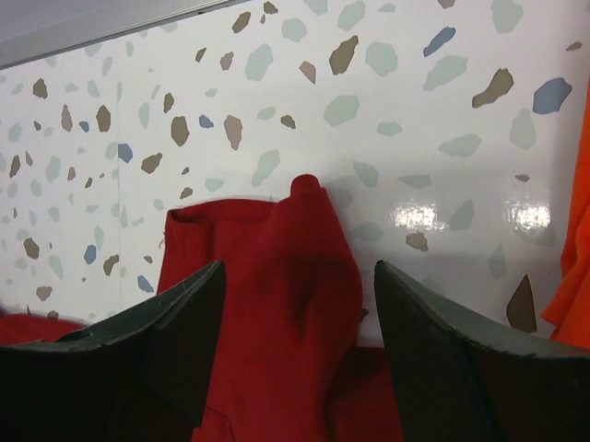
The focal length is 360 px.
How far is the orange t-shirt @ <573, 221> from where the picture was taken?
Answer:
I'd estimate 5.2 in.
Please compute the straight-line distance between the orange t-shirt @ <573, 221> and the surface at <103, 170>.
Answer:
Close to 10.8 in.
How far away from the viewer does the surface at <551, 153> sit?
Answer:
Close to 5.9 in.
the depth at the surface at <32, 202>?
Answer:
Maybe 11.4 in.
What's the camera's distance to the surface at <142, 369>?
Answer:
It's roughly 2.8 in from the lens.
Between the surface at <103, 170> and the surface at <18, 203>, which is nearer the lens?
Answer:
I'd say the surface at <103, 170>.
